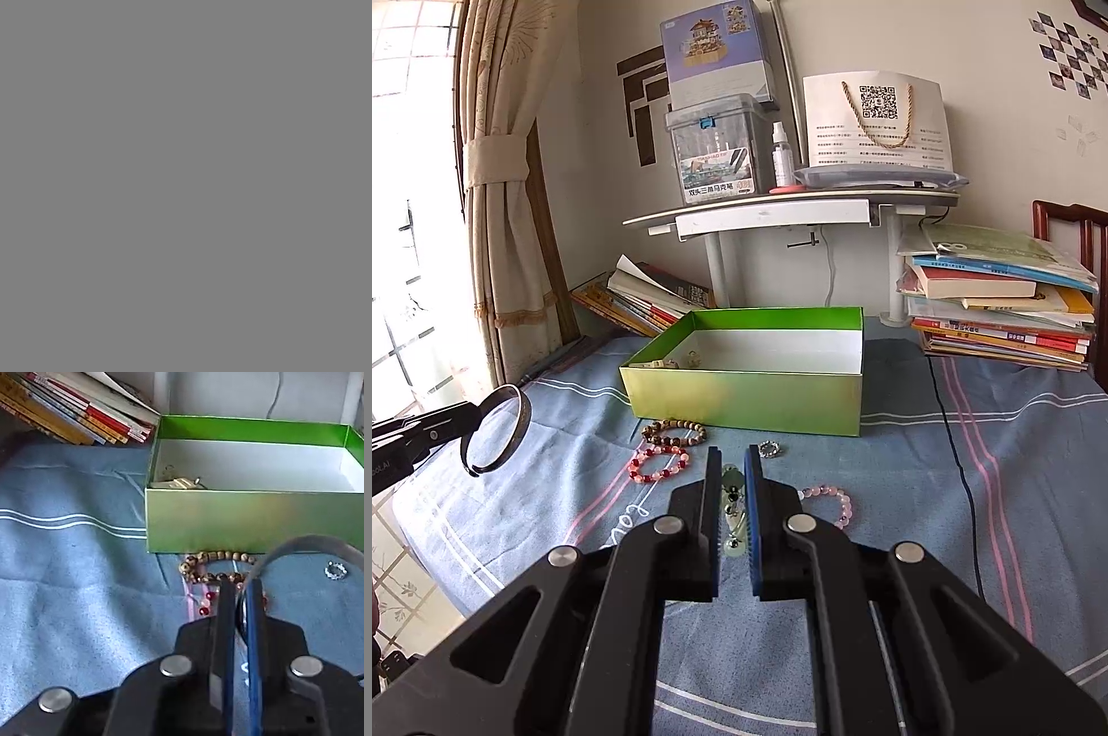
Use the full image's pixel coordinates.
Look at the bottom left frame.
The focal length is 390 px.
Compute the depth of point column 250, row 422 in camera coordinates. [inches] 19.7 inches
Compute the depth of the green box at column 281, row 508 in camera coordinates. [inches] 13.9 inches
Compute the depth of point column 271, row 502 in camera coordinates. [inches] 13.7 inches
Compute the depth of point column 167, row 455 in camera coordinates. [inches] 19.7 inches
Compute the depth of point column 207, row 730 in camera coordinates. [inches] 2.7 inches
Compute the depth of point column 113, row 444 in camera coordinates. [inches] 22.8 inches
